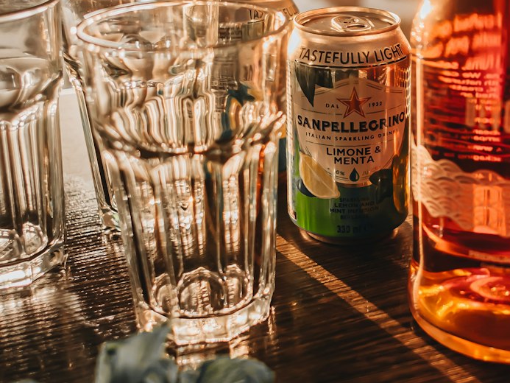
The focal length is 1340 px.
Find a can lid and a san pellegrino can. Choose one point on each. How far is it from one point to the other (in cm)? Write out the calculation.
Can lid: pixel (346, 20), depth ≈ 65.8 cm
San pellegrino can: pixel (347, 124), depth ≈ 64.8 cm
Difference across the image ≈ 5.2 cm
Depth difference = 65.8 − 64.8 = 1.0 cm
Distance = √(difference across the image² + depth difference²) = √(5.2² + 1.0²) = 5.3 cm
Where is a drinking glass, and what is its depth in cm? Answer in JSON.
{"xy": [190, 156], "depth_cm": 59.6}
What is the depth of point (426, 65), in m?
0.58
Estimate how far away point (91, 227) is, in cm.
71.2
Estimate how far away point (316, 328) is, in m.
0.62
